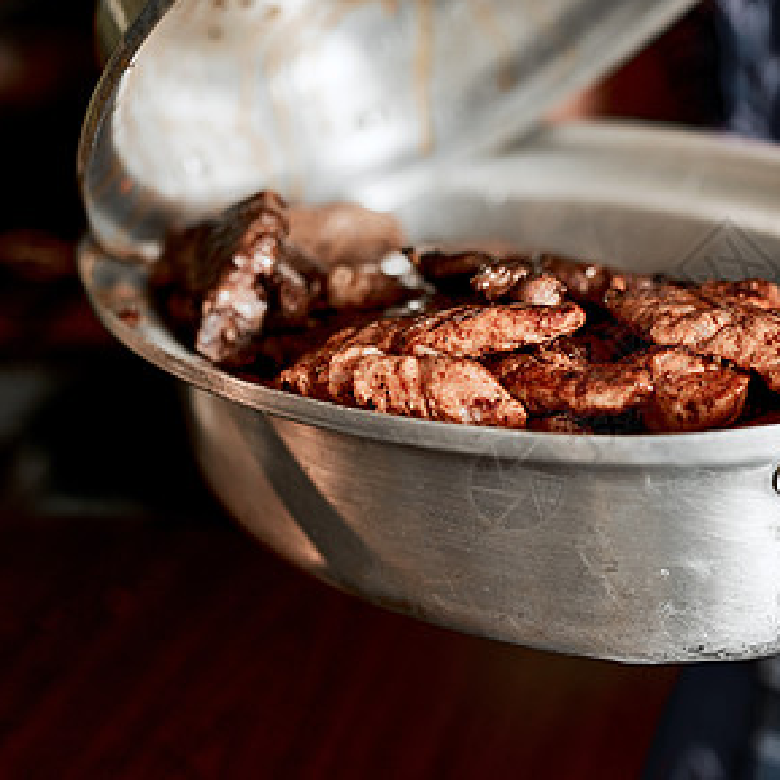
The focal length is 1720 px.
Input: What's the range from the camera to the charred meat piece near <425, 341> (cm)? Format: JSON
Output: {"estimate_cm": 61.9}
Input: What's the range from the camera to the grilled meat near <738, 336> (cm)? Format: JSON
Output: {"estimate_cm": 61.5}
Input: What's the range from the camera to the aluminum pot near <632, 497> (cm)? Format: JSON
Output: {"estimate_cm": 56.4}
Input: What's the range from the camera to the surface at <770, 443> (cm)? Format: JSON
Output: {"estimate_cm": 54.0}
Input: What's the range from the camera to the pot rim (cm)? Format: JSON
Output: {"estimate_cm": 54.0}
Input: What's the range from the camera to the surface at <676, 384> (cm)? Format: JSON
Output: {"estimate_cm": 59.7}
